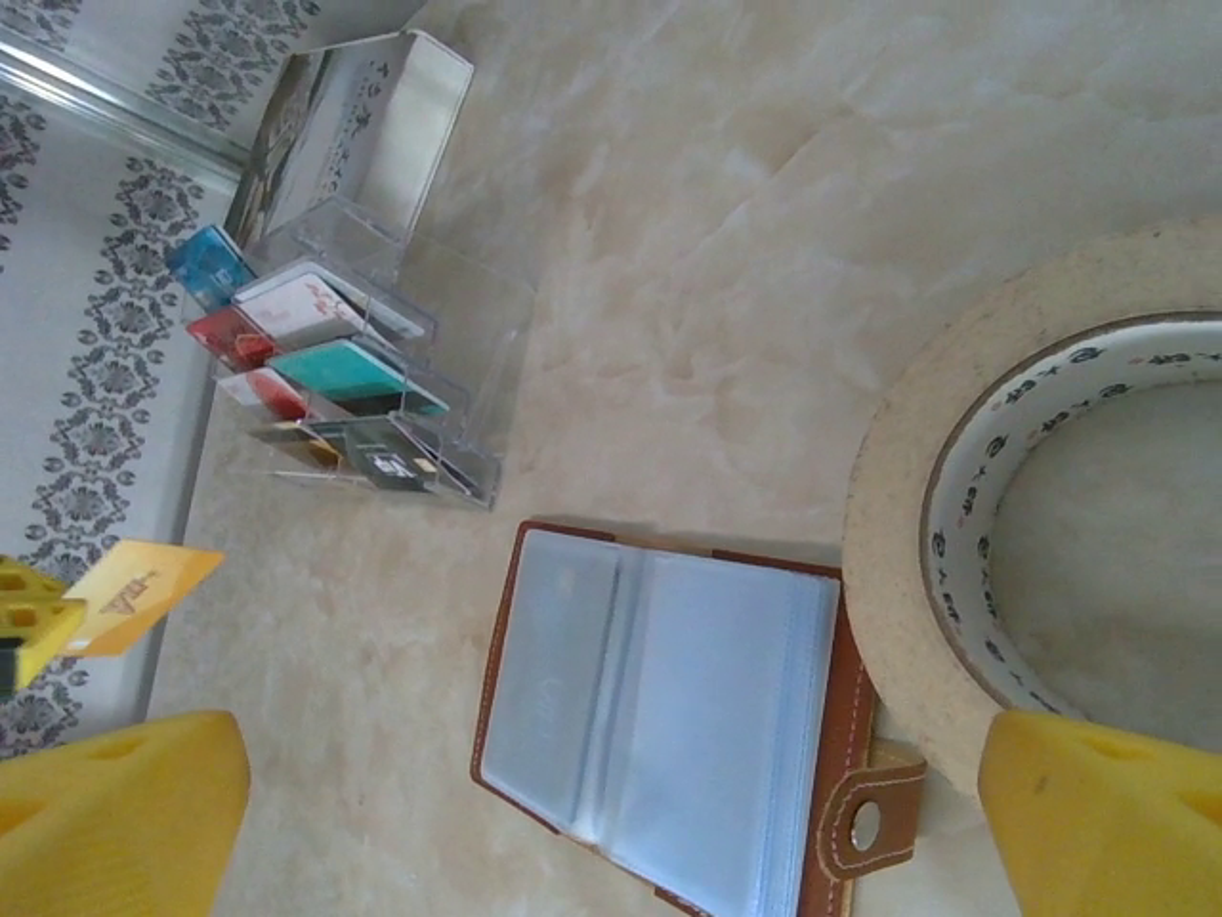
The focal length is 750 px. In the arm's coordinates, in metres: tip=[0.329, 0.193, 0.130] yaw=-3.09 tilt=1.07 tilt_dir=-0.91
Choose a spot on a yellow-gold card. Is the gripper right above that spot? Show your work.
Yellow-gold card: at (138, 583)
Spot straight below the gripper: (915, 745)
Error right in the image ≈ -0.327 m
Error up in the image ≈ 0.069 m
Image right, in the arm's axes = (cos(yaw), sin(yaw)) = (cos(-3.09), sin(-3.09)) = (-0.999, -0.052)
Image up, in the arm's axes = (-sin(yaw), cos(yaw)) = (0.052, -0.999)
Move = error right * image right + error up * image up = -0.327 * (-0.999, -0.052) + 0.069 * (0.052, -0.999) = (0.330, -0.052) m
Goal = tip + move = (0.329, 0.193) + (0.330, -0.052) = (0.659, 0.141) m
Distance to move = sqrt(0.330^2 + (-0.052)^2) = 0.334 m
Lined up (within 0.02 m)? 0.334 >= 0.02, so no
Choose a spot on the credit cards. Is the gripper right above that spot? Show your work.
Credit cards: at (354, 373)
Spot straight below the gripper: (915, 745)
Error right in the image ≈ -0.217 m
Error up in the image ≈ 0.152 m
Image right, in the arm's axes = (cos(yaw), sin(yaw)) = (cos(-3.09), sin(-3.09)) = (-0.999, -0.052)
Image up, in the arm's axes = (-sin(yaw), cos(yaw)) = (0.052, -0.999)
Move = error right * image right + error up * image up = -0.217 * (-0.999, -0.052) + 0.152 * (0.052, -0.999) = (0.225, -0.141) m
Goal = tip + move = (0.329, 0.193) + (0.225, -0.141) = (0.554, 0.052) m
Distance to move = sqrt(0.225^2 + (-0.141)^2) = 0.266 m
Lined up (within 0.02 m)? 0.266 >= 0.02, so no
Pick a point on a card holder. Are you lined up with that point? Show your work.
Card holder: at (659, 736)
Spot straight below the gripper: (915, 745)
Error right in the image ≈ -0.090 m
Error up in the image ≈ 0.003 m
Image right, in the arm's axes = (cos(yaw), sin(yaw)) = (cos(-3.09), sin(-3.09)) = (-0.999, -0.052)
Image up, in the arm's axes = (-sin(yaw), cos(yaw)) = (0.052, -0.999)
Move = error right * image right + error up * image up = -0.090 * (-0.999, -0.052) + 0.003 * (0.052, -0.999) = (0.090, 0.002) m
Goal = tip + move = (0.329, 0.193) + (0.090, 0.002) = (0.419, 0.195) m
Distance to move = sqrt(0.090^2 + 0.002^2) = 0.090 m
Lined up (within 0.02 m)? 0.090 >= 0.02, so no
